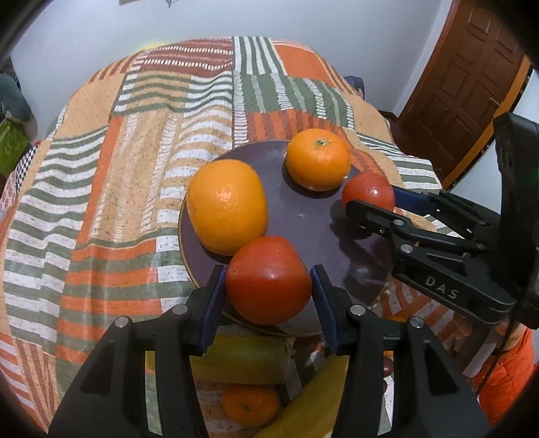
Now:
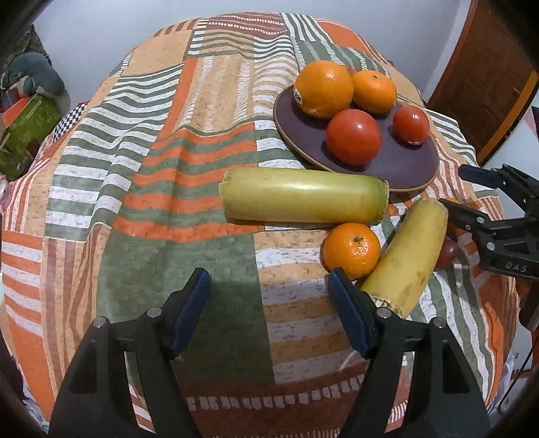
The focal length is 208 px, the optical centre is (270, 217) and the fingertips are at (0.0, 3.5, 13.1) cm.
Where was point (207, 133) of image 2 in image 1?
[117, 244]
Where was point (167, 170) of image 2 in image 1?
[82, 299]
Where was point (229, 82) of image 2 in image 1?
[147, 157]
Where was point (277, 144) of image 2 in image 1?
[178, 273]
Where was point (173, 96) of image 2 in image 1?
[93, 178]
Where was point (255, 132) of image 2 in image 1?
[157, 254]
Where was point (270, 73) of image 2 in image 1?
[190, 142]
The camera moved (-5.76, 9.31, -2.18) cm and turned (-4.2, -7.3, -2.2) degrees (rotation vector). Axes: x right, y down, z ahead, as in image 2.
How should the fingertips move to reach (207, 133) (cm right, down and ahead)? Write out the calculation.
Match in image 1: (117, 244)
Lens distortion: too large to triangulate
Estimated depth ~ 19.1 cm
Right of the camera ~ -6.3 cm
Down from the camera ~ -8.5 cm
Offset = (right, down, depth) - fingertips = (-6.3, -8.5, 19.1) - (0.0, 3.5, 13.1) = (-6.3, -12.0, 6.0) cm
Between the fingers? no
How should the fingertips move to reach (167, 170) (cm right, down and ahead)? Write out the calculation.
Match in image 1: (82, 299)
Lens distortion: too large to triangulate
Estimated depth ~ 15.7 cm
Right of the camera ~ -8.7 cm
Down from the camera ~ -4.0 cm
Offset = (right, down, depth) - fingertips = (-8.7, -4.0, 15.7) - (0.0, 3.5, 13.1) = (-8.7, -7.5, 2.6) cm
Between the fingers? no
